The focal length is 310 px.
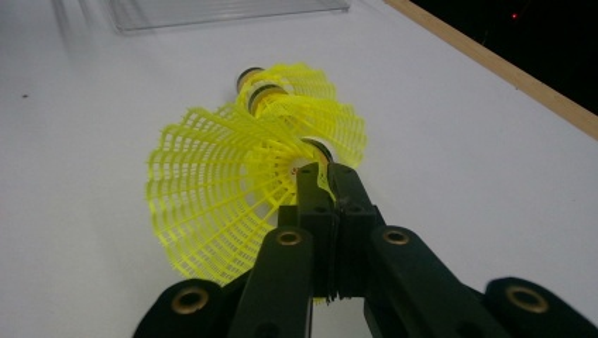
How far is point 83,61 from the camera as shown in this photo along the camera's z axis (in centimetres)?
22.5

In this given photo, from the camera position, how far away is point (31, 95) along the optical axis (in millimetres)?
194

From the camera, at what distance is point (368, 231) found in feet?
0.256

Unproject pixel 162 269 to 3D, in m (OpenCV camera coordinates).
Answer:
(-0.058, 0.043, 0.131)

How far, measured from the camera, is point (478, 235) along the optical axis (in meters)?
0.175

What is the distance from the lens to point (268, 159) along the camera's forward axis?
15.2 cm

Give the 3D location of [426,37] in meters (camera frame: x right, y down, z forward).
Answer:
(0.147, -0.152, 0.347)

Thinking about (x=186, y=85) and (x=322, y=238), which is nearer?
(x=322, y=238)

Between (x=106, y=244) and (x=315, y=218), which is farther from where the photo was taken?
(x=106, y=244)

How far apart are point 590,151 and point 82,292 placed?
354 mm

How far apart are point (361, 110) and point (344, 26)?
5.78 inches

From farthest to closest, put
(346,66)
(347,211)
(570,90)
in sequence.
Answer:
(570,90) > (346,66) > (347,211)

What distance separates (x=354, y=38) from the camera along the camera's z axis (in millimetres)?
316

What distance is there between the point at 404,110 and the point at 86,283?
0.759ft

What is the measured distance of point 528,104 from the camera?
0.923 ft

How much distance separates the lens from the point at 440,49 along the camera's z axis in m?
0.331

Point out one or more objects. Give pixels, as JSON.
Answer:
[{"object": "clear plastic tray", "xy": [226, 11]}]

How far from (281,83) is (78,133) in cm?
12.4
